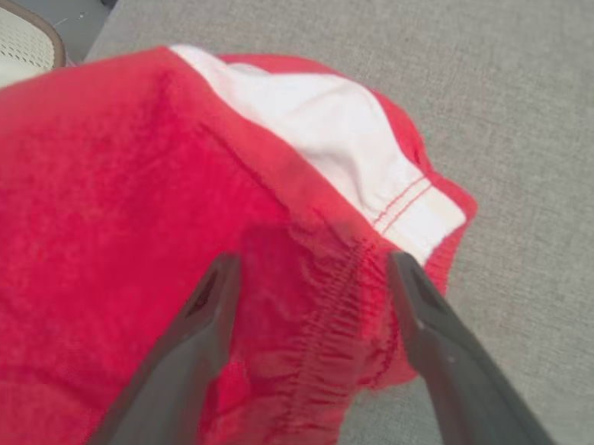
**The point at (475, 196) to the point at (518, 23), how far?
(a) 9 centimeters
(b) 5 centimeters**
a

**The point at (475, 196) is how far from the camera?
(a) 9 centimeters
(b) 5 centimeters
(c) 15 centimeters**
c

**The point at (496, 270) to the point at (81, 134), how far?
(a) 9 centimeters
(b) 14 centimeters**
b

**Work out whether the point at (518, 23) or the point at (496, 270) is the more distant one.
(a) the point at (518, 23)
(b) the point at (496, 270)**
a

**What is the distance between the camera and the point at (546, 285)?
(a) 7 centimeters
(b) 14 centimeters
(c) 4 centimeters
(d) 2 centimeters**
b

